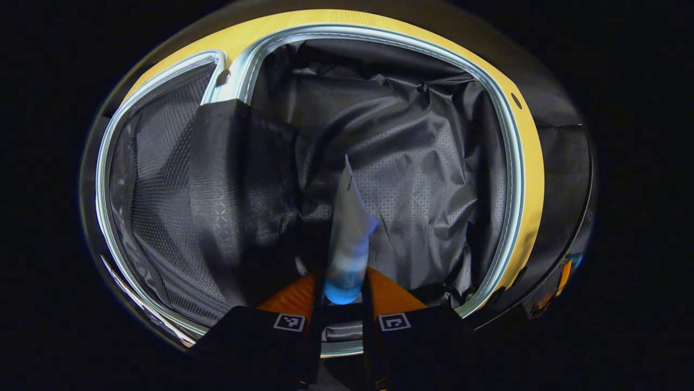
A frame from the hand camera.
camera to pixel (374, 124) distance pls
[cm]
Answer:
14.0 centimeters.
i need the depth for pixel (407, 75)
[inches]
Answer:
5.0 inches.
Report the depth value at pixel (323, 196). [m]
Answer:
0.140 meters.
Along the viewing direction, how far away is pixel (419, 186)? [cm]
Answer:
15.7 centimeters.
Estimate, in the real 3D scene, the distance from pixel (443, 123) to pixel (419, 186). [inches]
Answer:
3.5 inches.
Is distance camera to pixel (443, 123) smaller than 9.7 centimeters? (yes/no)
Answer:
No.
